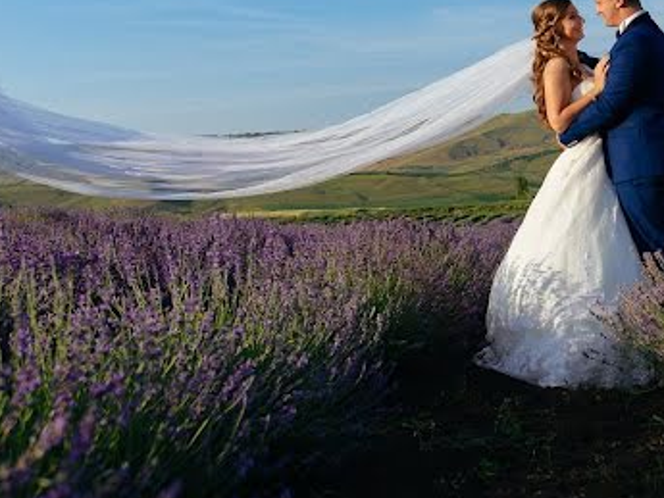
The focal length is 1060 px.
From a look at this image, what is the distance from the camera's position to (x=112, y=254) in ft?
18.8

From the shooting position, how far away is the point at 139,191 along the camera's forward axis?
5.92 m

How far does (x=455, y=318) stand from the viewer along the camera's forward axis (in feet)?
19.2

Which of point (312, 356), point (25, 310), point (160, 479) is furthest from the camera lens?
point (25, 310)

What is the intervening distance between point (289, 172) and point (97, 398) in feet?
11.5

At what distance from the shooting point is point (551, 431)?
4074 millimetres

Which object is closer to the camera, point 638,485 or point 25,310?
point 638,485

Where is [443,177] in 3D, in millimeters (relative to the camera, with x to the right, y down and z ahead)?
(2471, -1567, 23473)

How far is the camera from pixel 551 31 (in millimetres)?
5067

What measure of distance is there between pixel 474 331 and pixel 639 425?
7.39ft

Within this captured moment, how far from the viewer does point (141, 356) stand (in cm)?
298

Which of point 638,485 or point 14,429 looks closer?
point 14,429

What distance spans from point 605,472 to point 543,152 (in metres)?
74.4

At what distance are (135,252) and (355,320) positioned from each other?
2.02 m

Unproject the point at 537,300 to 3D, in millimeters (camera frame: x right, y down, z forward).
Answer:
(965, 250, 4945)

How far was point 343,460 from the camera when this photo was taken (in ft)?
12.5

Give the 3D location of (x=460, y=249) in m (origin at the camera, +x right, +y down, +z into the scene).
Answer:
(0.83, 0.00, 6.81)

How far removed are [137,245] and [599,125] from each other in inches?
116

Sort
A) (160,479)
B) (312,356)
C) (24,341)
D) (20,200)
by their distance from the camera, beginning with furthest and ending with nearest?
(20,200)
(312,356)
(24,341)
(160,479)

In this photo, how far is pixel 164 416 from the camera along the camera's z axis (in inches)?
112

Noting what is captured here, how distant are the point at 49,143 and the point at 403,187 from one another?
1553 cm

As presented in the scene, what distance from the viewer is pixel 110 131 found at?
19.7ft

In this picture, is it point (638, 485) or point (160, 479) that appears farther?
point (638, 485)
